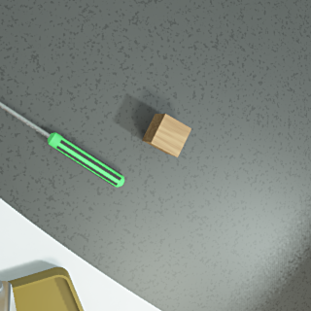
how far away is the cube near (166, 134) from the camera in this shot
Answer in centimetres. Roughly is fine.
approx. 28 cm
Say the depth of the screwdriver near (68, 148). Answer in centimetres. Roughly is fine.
approx. 27 cm
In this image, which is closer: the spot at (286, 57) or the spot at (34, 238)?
the spot at (34, 238)
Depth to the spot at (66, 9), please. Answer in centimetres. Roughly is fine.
approx. 27 cm
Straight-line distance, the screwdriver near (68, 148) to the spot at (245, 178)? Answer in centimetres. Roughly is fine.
approx. 19 cm
